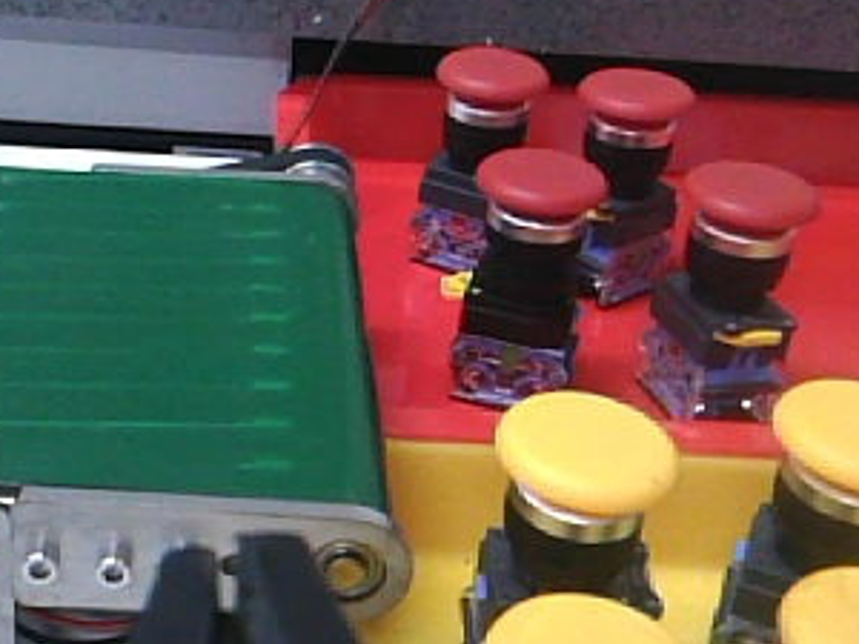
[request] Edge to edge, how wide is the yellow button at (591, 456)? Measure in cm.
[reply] 4 cm
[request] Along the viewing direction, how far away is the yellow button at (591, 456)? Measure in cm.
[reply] 29 cm
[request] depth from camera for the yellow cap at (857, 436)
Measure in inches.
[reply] 12 in
